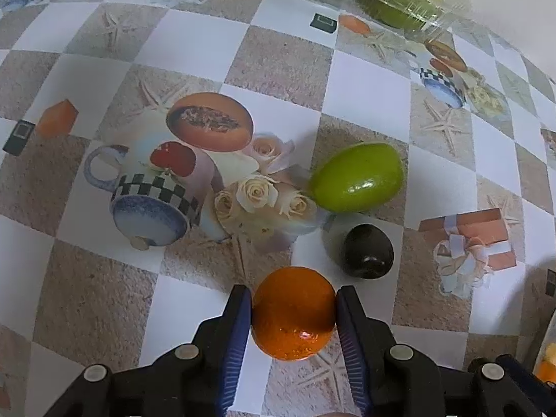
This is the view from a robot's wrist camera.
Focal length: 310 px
Q1. If the camera had to dodge the dark fruit at pixel (368, 250), which way should it dodge, right or left?
A1. left

Q2. If this photo were flipped top-to-bottom, on which side of centre would the dark fruit at pixel (368, 250) be: left or right?
A2. right

